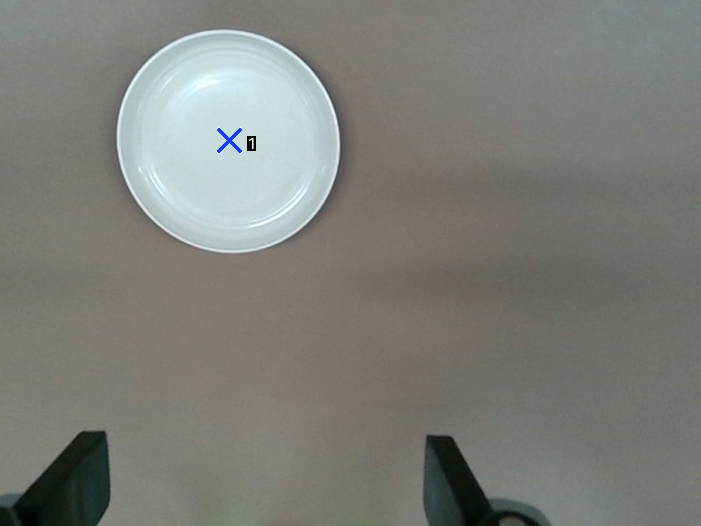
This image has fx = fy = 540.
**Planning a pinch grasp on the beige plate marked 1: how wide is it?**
7.9 inches

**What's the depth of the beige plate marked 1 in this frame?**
19.7 inches

